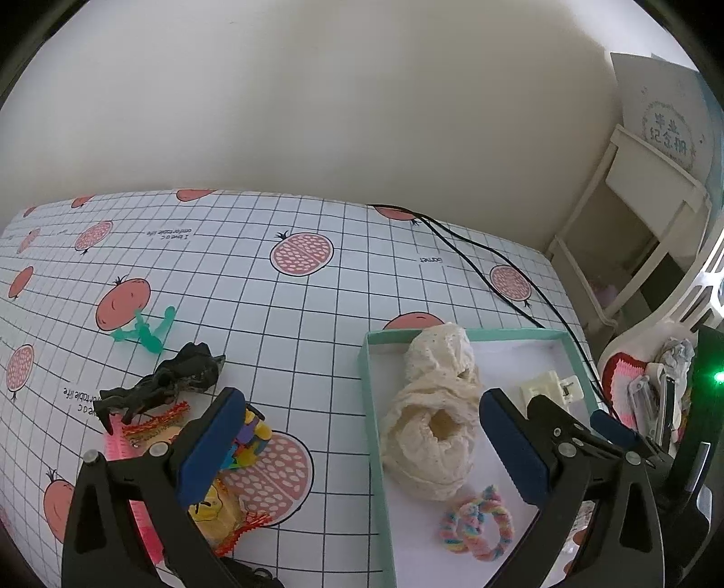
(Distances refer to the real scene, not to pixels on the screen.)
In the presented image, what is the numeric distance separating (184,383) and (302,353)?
93 millimetres

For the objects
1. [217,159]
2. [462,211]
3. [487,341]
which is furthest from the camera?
[462,211]

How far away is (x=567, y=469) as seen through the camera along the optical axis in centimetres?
5.2

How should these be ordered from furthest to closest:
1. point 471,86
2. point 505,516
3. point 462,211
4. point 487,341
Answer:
point 462,211 → point 471,86 → point 487,341 → point 505,516

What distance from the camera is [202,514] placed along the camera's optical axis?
10.5 centimetres

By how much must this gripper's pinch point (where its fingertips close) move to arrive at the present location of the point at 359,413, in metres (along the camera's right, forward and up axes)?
(0.000, 0.059, -0.038)

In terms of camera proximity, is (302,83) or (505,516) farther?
(302,83)

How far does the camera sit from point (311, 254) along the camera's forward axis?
27.9 centimetres

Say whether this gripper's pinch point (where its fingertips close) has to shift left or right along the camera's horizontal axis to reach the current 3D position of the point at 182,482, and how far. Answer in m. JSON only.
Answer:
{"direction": "left", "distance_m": 0.048}

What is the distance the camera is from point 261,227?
0.963 ft

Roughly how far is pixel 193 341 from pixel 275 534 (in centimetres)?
15.7

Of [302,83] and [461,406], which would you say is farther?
[302,83]

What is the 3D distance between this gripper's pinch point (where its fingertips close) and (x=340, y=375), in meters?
0.078

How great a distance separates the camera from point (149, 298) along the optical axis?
0.686ft

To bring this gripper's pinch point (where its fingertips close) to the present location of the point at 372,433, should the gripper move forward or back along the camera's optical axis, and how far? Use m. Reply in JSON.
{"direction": "forward", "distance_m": 0.033}

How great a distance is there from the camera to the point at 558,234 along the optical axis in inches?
17.05

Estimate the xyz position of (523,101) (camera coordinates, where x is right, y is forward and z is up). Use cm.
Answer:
(24.0, 26.9, 31.0)

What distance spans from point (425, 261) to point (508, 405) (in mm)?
238

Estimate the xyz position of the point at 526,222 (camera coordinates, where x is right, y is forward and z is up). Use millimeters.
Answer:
(309, 434, 167)

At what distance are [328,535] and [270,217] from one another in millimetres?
319

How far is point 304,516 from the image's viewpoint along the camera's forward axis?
139 mm

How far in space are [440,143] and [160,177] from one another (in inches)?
19.14

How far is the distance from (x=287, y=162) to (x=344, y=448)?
400 mm

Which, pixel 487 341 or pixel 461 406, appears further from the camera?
pixel 487 341

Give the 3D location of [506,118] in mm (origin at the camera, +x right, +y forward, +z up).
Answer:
(217, 299, 288)

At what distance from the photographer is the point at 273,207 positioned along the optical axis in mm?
317

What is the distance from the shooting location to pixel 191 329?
20.2 cm
